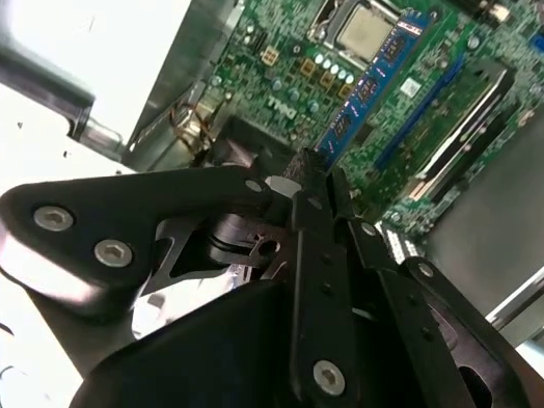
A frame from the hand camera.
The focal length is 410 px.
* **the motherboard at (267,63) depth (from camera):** 331 millimetres
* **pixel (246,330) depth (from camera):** 76 millimetres
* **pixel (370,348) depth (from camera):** 86 millimetres
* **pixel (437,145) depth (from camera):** 282 millimetres
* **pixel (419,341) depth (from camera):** 83 millimetres
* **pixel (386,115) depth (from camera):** 345 millimetres
